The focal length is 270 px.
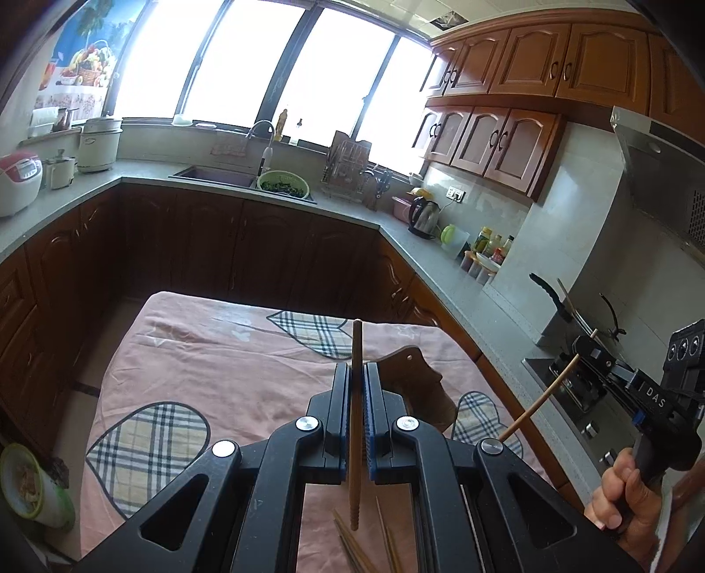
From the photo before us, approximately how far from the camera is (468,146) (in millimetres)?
1277

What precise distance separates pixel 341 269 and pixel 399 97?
138.5 centimetres

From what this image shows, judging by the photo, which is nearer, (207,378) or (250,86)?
(207,378)

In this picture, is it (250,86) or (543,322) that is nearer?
(543,322)

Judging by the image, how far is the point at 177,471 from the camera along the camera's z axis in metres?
0.22

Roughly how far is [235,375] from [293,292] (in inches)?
43.79

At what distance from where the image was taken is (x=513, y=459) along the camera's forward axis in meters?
0.06

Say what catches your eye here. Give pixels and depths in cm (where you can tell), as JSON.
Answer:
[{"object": "wooden holder", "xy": [417, 384], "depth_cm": 33.4}, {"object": "chopstick", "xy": [356, 423]}, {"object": "pink worktop", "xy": [212, 362], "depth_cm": 38.3}]

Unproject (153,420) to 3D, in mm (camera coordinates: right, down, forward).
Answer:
(-246, 142, 260)

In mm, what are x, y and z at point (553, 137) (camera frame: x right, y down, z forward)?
(815, -682, 769)

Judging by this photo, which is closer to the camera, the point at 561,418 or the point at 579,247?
the point at 561,418

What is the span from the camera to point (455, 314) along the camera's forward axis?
2.834 ft

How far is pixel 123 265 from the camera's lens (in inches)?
41.92

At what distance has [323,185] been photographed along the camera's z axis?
64.52 inches

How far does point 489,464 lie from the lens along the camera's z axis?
61 millimetres

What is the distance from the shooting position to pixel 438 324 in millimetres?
939

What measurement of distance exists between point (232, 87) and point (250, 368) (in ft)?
5.99

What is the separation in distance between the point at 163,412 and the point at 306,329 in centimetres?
31.1
